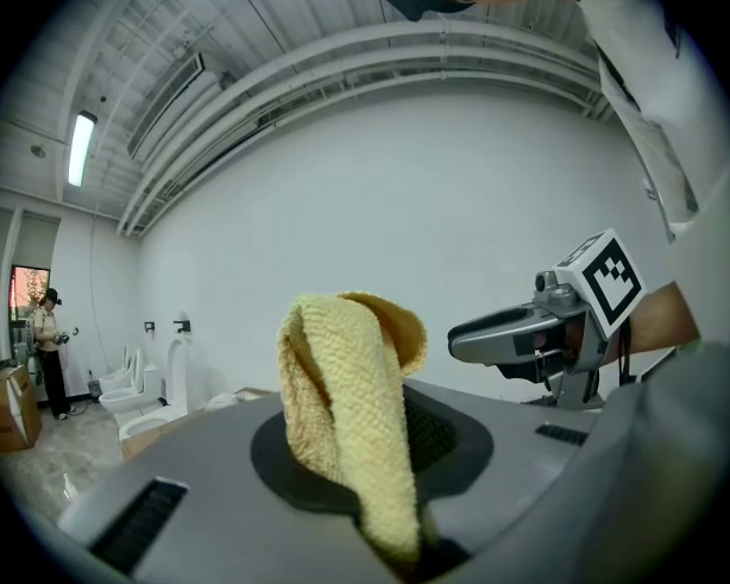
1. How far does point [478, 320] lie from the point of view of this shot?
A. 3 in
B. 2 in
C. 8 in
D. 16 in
C. 8 in
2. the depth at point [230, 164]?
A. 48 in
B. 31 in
A. 48 in
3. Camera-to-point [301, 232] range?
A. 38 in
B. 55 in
A. 38 in
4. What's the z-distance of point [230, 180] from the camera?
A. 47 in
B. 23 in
A. 47 in
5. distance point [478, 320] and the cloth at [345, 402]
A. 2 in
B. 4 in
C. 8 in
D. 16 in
C. 8 in
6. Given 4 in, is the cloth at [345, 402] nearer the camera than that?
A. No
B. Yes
B. Yes
